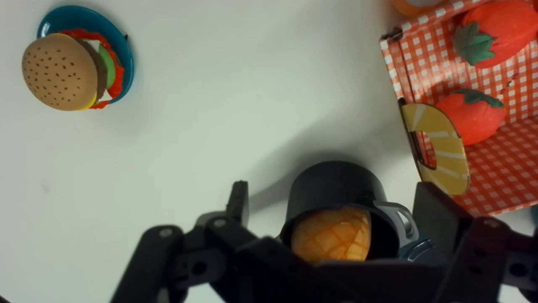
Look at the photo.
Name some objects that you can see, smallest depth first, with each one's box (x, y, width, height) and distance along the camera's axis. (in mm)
- red toy strawberry: [454, 0, 84, 68]; 245 mm
- toy hamburger: [22, 29, 102, 82]; 267 mm
- orange round object: [436, 89, 70, 56]; 270 mm
- orange round object: [291, 207, 80, 56]; 295 mm
- blue plate: [37, 6, 97, 98]; 297 mm
- red checkered box: [380, 0, 158, 215]; 299 mm
- black mug: [280, 161, 139, 99]; 301 mm

